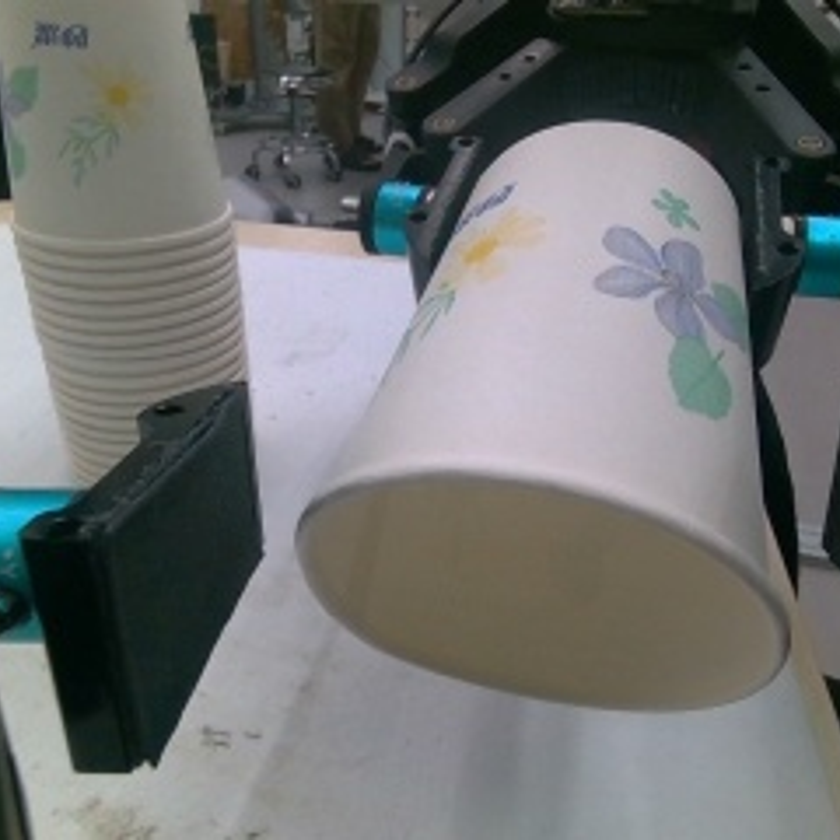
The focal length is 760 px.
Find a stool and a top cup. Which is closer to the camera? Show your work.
Stool: at (292, 148), depth ≈ 298.5 cm
Top cup: at (113, 159), depth ≈ 22.9 cm
Comparison: 22.9 < 298.5
Closer to the camera: top cup
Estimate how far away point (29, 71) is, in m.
0.22
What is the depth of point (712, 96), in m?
0.17
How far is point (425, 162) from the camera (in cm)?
17.5
